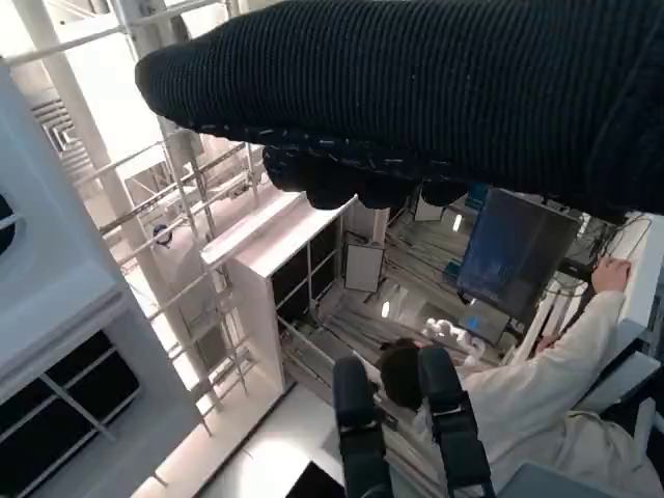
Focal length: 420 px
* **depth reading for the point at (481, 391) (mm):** 880
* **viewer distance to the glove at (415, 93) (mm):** 66
